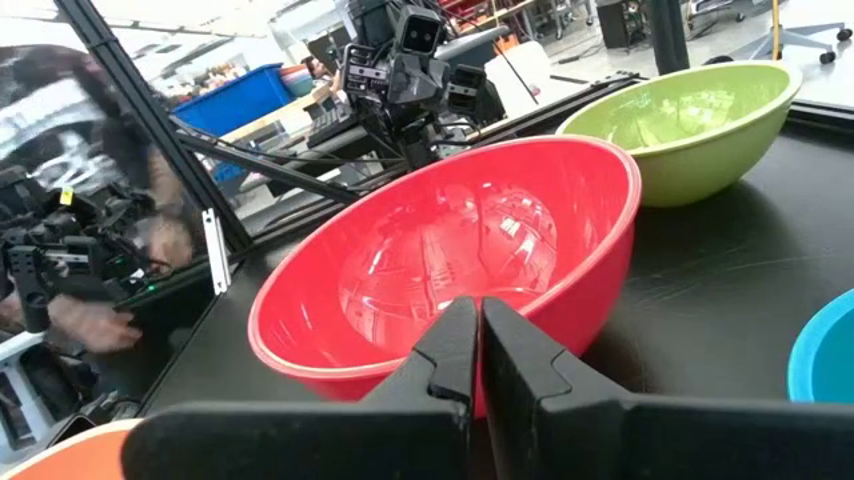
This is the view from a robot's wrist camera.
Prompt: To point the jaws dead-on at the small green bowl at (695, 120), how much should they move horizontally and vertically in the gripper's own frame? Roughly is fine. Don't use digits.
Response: Two hundred sixty-one millimetres right; eighteen millimetres up

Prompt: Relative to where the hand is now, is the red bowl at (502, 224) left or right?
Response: Right

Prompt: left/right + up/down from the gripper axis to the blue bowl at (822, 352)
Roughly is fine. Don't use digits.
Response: One hundred forty-eight millimetres right; forty-seven millimetres down

